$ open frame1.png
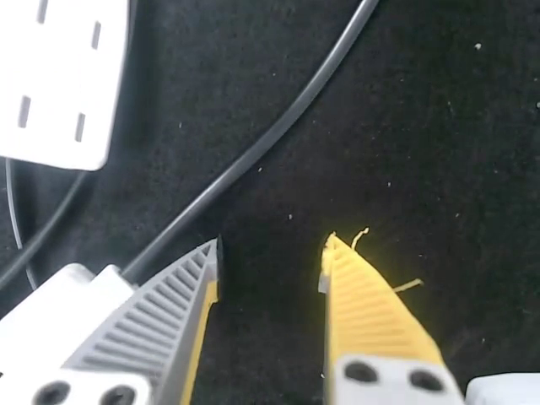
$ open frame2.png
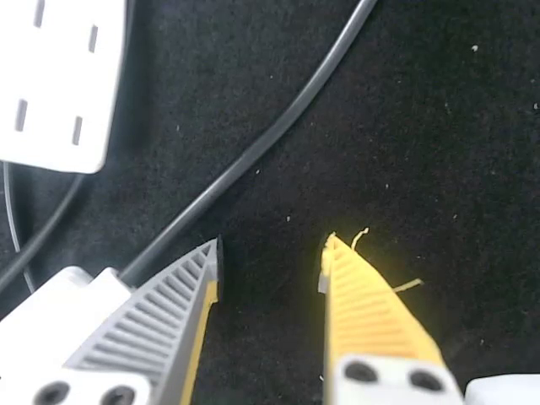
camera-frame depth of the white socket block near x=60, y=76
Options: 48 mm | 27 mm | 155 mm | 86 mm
86 mm

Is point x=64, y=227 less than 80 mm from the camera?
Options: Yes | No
No

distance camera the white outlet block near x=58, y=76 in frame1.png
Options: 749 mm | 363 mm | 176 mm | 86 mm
86 mm

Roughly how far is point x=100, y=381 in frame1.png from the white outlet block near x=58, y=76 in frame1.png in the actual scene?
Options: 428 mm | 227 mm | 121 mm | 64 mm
64 mm

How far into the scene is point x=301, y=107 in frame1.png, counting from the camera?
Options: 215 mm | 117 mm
117 mm

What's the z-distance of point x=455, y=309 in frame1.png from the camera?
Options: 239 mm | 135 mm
135 mm

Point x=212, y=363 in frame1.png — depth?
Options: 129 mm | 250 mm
129 mm

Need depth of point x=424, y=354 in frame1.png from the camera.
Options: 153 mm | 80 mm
80 mm

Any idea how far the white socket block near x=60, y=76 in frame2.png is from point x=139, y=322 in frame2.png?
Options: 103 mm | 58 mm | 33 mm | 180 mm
58 mm

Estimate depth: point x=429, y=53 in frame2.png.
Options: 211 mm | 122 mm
122 mm

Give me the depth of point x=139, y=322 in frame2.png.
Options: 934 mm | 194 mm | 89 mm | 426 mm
89 mm

